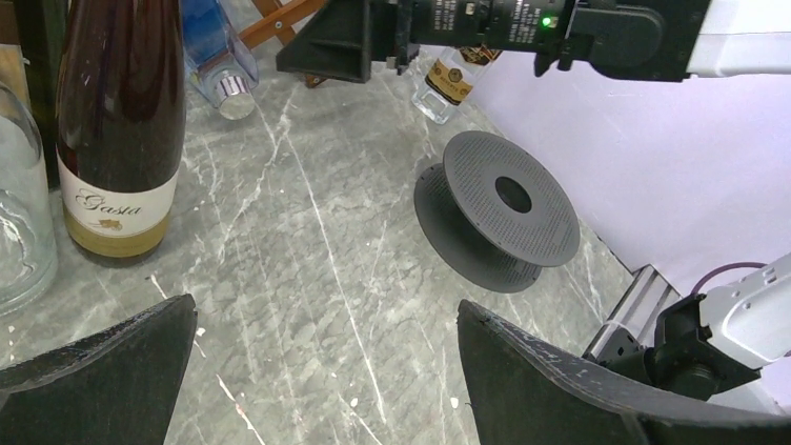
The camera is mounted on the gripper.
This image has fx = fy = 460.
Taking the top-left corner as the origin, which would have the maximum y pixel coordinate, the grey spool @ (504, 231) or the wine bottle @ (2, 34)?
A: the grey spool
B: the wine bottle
A

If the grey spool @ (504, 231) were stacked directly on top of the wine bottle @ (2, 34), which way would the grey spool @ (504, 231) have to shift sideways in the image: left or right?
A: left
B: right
A

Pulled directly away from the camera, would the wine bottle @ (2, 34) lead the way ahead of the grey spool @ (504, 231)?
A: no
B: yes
A

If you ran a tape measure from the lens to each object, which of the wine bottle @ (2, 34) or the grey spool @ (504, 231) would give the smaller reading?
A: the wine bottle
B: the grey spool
A

